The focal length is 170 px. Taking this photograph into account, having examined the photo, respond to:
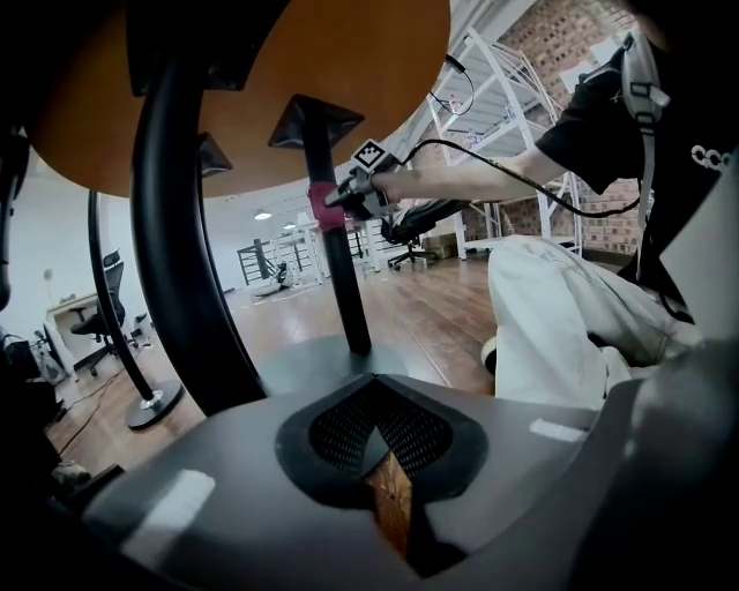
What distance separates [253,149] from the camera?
39.6 cm

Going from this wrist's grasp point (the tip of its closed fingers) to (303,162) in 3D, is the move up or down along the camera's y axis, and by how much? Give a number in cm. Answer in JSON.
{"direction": "up", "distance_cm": 56.0}

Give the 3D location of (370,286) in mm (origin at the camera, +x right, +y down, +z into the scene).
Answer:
(-25, -26, 1459)

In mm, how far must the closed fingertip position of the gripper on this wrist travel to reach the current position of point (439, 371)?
366

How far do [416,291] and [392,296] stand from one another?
0.15 m

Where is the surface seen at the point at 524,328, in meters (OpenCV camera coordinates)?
(0.261, 0.067, 0.242)

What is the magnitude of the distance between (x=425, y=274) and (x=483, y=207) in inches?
50.36

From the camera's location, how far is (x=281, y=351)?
0.64 meters

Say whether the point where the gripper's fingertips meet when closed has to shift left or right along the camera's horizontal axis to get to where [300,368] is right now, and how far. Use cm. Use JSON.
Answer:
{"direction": "left", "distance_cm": 24.0}

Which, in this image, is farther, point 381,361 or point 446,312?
point 446,312

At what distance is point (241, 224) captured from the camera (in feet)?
12.66

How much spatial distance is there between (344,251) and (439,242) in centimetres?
191.4

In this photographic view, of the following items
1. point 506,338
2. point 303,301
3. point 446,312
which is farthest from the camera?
point 303,301

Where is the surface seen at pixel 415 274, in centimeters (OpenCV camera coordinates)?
(38.9, -14.7, 158.6)

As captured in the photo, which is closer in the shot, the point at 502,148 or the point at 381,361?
the point at 381,361

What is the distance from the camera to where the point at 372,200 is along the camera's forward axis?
0.35 metres

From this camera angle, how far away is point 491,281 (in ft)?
1.21

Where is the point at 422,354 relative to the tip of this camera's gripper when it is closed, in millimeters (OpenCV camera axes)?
(135, 137, 372)

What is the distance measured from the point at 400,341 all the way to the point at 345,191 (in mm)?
477

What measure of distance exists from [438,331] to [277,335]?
0.76 m

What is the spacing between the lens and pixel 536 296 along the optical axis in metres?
0.24

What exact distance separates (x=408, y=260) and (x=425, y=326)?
1.97 m

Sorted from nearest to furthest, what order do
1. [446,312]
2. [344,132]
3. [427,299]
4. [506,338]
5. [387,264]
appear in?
[506,338] → [344,132] → [446,312] → [427,299] → [387,264]

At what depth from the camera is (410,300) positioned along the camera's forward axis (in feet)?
3.10

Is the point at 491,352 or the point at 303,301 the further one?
the point at 303,301

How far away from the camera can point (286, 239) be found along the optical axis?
2570 millimetres

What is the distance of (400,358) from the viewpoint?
1.597 ft
